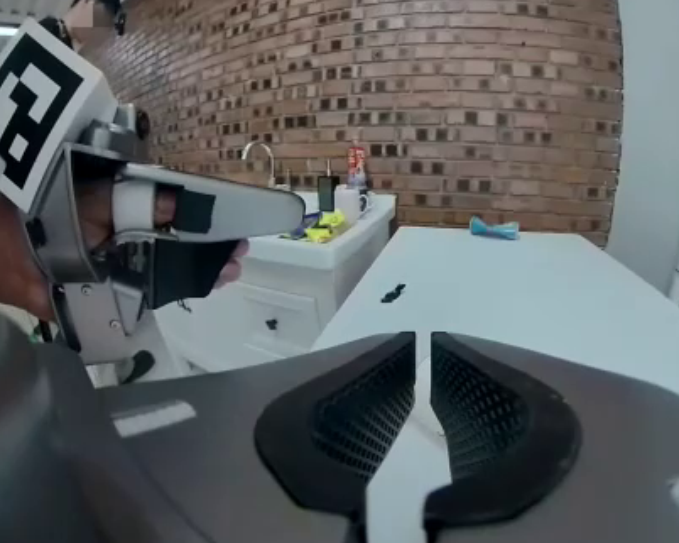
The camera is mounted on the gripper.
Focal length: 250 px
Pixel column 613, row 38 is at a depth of 0.278 meters.
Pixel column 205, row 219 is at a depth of 0.136 meters.
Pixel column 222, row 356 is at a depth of 0.982 meters.
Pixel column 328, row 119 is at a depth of 0.894 meters.
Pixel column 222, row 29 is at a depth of 0.960 meters.
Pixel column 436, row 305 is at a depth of 0.388 meters.
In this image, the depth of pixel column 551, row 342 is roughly 0.261 meters.
